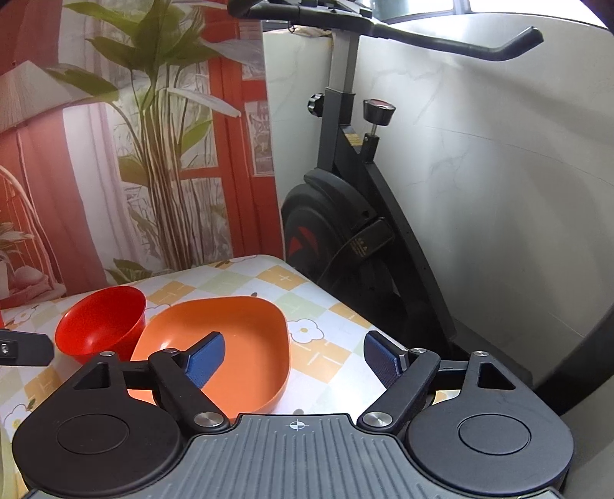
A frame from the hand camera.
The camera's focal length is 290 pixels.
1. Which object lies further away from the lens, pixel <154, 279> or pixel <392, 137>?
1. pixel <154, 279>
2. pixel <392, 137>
2. pixel <392, 137>
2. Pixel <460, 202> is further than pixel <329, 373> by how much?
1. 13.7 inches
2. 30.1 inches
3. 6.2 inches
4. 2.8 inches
1. 13.7 inches
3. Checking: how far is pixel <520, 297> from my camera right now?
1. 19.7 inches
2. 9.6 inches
1. 19.7 inches
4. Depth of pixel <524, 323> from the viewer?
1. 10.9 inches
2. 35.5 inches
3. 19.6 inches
3. 19.6 inches
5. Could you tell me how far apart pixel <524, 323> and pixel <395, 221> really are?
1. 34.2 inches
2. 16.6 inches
2. 16.6 inches
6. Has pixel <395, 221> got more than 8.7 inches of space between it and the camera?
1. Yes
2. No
1. Yes
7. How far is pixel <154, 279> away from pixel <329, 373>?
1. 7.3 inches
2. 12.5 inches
2. 12.5 inches
